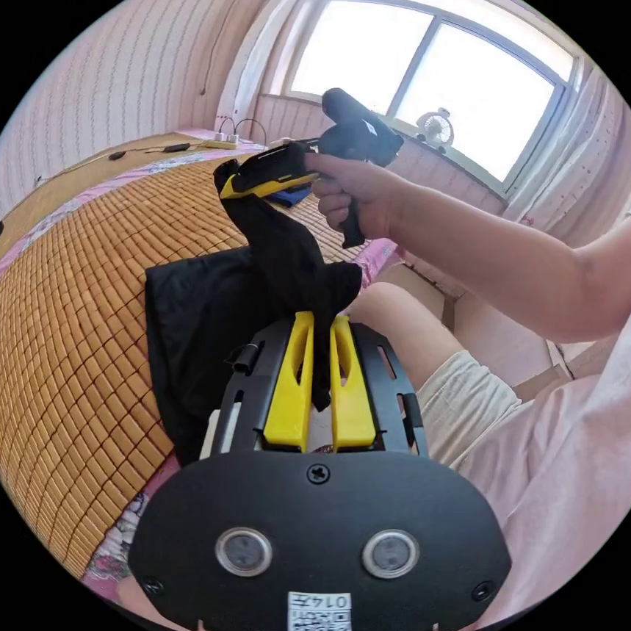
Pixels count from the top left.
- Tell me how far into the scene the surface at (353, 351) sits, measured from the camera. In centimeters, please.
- 9.4 cm.
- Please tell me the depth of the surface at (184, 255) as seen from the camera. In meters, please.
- 0.374 m.
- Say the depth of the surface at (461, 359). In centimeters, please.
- 23.6 cm.
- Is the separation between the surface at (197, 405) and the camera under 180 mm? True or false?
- False.
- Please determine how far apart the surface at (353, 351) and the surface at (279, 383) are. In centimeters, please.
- 3.7 cm.
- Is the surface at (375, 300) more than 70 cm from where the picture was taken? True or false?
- False.
